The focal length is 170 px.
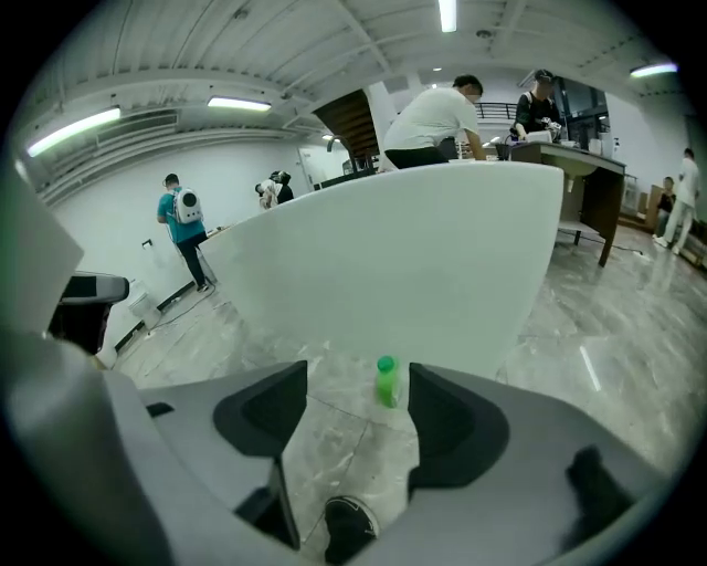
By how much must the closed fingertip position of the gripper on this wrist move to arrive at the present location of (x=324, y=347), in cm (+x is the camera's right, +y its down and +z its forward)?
(-12.9, 22.6, 56.4)

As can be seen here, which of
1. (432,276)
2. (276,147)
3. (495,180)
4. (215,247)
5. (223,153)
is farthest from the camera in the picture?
(276,147)

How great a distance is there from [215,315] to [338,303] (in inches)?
54.92

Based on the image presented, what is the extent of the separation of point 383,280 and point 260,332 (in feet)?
2.807

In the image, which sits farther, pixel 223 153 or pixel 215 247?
pixel 223 153

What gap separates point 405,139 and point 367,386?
4.261ft

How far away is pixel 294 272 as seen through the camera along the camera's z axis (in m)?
0.453

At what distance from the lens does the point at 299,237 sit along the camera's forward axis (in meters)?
0.370

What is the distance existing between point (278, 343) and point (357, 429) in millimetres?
551

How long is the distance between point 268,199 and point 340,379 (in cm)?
378.5

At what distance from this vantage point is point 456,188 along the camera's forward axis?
0.656 feet

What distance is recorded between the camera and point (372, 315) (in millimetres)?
427

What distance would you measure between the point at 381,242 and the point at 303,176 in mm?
5786

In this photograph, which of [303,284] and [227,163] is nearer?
[303,284]

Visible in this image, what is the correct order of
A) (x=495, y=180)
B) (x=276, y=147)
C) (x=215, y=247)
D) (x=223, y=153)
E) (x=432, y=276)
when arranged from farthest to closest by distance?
(x=276, y=147) > (x=223, y=153) > (x=215, y=247) > (x=432, y=276) > (x=495, y=180)

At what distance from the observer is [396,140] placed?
880mm

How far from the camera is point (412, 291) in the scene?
0.334 m

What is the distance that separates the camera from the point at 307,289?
472 mm

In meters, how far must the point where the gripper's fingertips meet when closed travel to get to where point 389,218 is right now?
0.236

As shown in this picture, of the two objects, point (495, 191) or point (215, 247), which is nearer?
point (495, 191)

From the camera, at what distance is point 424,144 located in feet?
2.580

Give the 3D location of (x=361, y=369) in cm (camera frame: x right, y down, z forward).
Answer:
(1.9, 31.6, 55.6)

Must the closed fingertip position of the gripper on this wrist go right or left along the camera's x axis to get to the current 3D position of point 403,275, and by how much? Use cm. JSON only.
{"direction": "right", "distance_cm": 10.1}

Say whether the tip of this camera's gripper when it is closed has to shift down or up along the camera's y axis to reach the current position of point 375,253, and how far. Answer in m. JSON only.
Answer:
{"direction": "up", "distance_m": 0.108}

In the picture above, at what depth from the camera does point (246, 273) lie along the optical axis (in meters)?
0.590

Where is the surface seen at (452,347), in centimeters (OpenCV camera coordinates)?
(25.0, 17.2, 38.2)

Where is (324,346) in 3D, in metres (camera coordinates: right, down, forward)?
(-0.135, 0.273, 0.667)
